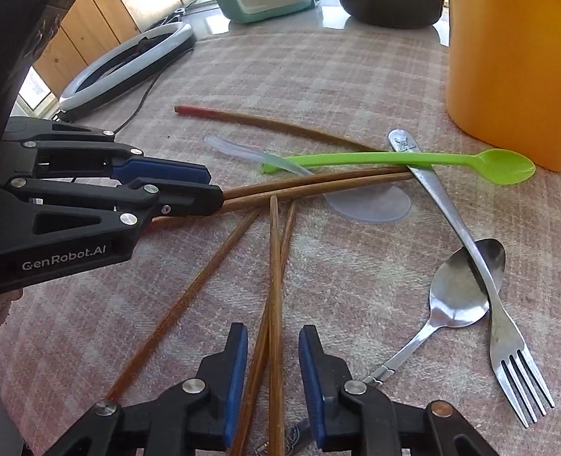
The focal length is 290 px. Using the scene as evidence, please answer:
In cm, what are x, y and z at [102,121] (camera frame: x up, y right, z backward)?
(14.1, -22.2, -30.1)

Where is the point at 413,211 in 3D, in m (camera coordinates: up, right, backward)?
(0.011, 0.075, -0.152)

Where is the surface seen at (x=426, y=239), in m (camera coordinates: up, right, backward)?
(-0.005, 0.079, -0.142)

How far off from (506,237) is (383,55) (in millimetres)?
220

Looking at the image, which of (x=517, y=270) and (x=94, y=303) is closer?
(x=517, y=270)

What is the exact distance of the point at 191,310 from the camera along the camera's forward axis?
14.7 cm

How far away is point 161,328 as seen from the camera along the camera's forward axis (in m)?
0.142

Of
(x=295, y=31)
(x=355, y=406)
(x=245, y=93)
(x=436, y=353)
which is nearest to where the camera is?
(x=355, y=406)

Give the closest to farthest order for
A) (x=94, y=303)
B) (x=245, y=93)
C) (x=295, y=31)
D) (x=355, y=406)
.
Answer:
(x=355, y=406)
(x=94, y=303)
(x=245, y=93)
(x=295, y=31)

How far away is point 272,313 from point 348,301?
0.037 meters

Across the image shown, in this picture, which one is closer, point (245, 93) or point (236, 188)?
point (236, 188)

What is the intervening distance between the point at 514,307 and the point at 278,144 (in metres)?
0.182

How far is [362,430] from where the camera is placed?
57mm

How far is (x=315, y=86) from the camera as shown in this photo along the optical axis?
23.3 centimetres

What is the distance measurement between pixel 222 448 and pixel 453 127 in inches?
9.16

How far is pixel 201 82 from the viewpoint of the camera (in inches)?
11.10

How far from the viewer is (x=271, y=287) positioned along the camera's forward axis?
142 mm

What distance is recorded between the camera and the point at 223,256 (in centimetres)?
16.0

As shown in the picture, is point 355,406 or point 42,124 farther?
point 42,124

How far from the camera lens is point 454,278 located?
125 mm

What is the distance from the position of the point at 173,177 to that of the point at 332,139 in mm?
107

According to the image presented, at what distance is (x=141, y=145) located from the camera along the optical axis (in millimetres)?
242

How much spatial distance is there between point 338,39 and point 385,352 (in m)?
0.323
